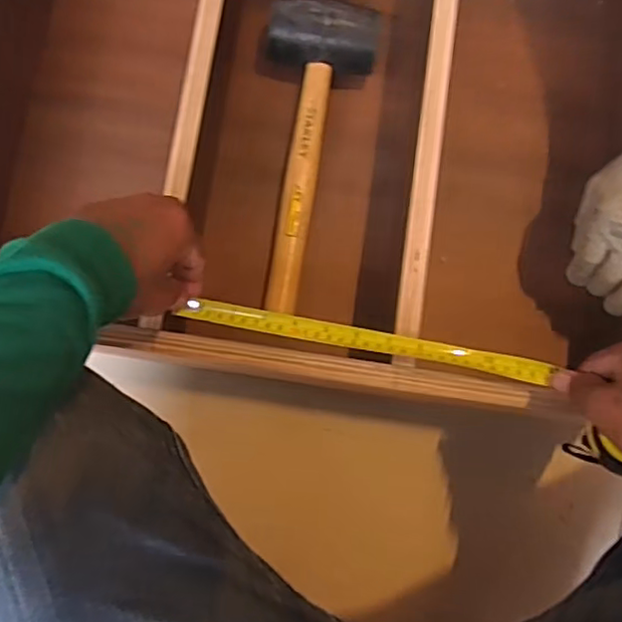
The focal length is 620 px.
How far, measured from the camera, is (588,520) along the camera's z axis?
62.8 cm

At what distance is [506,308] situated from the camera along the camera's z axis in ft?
2.102

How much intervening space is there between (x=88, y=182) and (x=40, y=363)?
16.80 inches

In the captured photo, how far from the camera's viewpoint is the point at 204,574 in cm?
36.5

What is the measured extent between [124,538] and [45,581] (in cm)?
4.7

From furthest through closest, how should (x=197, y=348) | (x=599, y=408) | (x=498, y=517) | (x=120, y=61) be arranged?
(x=120, y=61) > (x=498, y=517) > (x=197, y=348) > (x=599, y=408)

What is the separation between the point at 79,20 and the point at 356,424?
0.528m

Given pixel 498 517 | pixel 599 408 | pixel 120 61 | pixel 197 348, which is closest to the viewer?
pixel 599 408

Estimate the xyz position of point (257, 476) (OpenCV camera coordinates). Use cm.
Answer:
(-5.7, 17.3, 64.4)

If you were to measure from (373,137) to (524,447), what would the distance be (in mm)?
357

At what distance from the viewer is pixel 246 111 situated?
668 mm

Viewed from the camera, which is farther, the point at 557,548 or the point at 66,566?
the point at 557,548

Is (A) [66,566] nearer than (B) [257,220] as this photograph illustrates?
Yes

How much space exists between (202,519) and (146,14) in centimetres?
56.7

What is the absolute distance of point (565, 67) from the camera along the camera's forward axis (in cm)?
76.9

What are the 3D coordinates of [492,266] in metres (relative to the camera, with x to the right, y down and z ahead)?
(0.185, -0.046, 0.646)

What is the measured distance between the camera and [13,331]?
30.3cm

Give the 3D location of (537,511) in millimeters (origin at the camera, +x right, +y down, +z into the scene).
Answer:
(225, 199, 627)

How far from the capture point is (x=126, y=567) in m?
0.351

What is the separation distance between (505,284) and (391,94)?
0.238 meters

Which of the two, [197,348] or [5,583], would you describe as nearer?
[5,583]

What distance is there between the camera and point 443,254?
0.646m

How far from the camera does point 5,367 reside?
296mm
